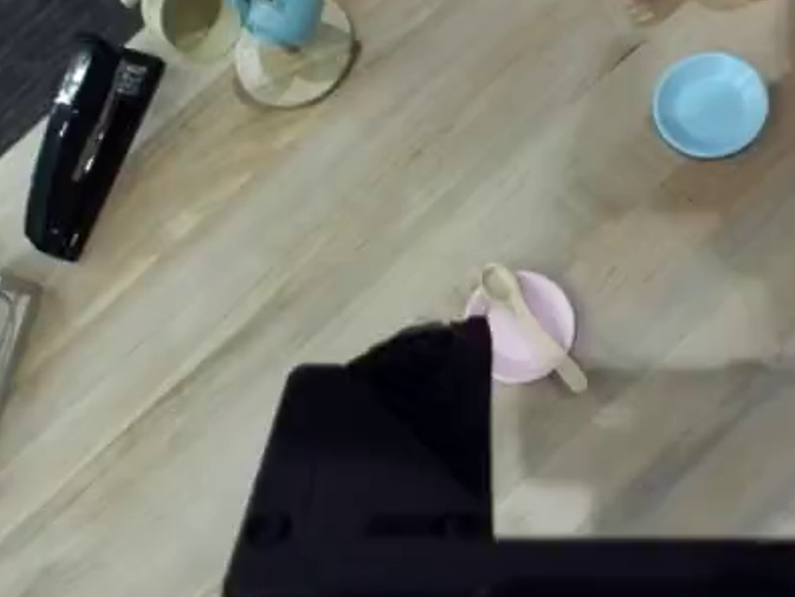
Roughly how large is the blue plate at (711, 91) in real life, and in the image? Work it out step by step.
Actual span ≈ 7.7 cm
Edges: (654, 105), (767, 105)
Apparent span = 767 - 654 = 113 px
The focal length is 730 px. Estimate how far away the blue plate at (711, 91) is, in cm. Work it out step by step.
Depth = focal length × actual span / apparent span = 730 × 7.7 / 113 = 49.7 cm
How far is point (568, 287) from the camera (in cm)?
52.2
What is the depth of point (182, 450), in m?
0.548
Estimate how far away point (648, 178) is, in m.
0.527
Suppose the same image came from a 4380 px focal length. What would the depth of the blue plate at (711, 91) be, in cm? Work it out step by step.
Depth = focal length × actual span / apparent span = 4380 × 7.7 / 113 = 298.5 cm
